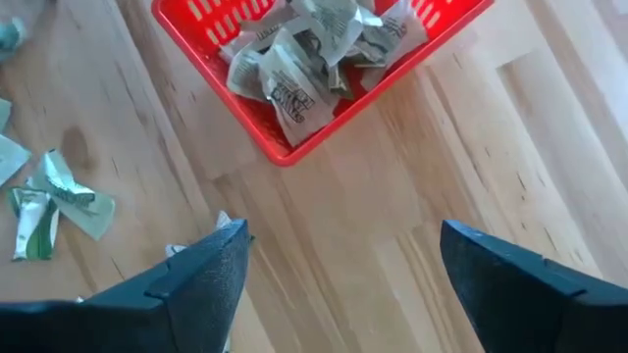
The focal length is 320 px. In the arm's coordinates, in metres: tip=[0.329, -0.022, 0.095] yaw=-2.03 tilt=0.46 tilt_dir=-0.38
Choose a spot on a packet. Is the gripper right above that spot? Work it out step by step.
Packet: at (35, 210)
Spot straight below the gripper: (339, 220)
Error right in the picture: about -0.195 m
Error up in the picture: about 0.005 m
Picture right, in the arm's axes = (cos(yaw), sin(yaw)) = (cos(-2.03), sin(-2.03)) = (-0.443, -0.896)
Picture up, in the arm's axes = (-sin(yaw), cos(yaw)) = (0.896, -0.443)
Move = error right * picture right + error up * picture up = -0.195 * (-0.443, -0.896) + 0.005 * (0.896, -0.443) = (0.091, 0.173) m
New position = tip + move = (0.329, -0.022) + (0.091, 0.173) = (0.420, 0.151) m
Length of the move = sqrt(0.091^2 + 0.173^2) = 0.195 m
Lined up (within 0.02 m)? 0.195 >= 0.02, so no
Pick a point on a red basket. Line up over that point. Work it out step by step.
Red basket: at (199, 23)
Spot straight below the gripper: (339, 220)
Error right in the picture: about -0.084 m
Error up in the picture: about 0.117 m
Picture right, in the arm's axes = (cos(yaw), sin(yaw)) = (cos(-2.03), sin(-2.03)) = (-0.443, -0.896)
Picture up, in the arm's axes = (-sin(yaw), cos(yaw)) = (0.896, -0.443)
Move = error right * picture right + error up * picture up = -0.084 * (-0.443, -0.896) + 0.117 * (0.896, -0.443) = (0.142, 0.023) m
New position = tip + move = (0.329, -0.022) + (0.142, 0.023) = (0.471, 0.001) m
Length of the move = sqrt(0.142^2 + 0.023^2) = 0.144 m
Lined up before the move (within 0.02 m)? 0.144 >= 0.02, so no
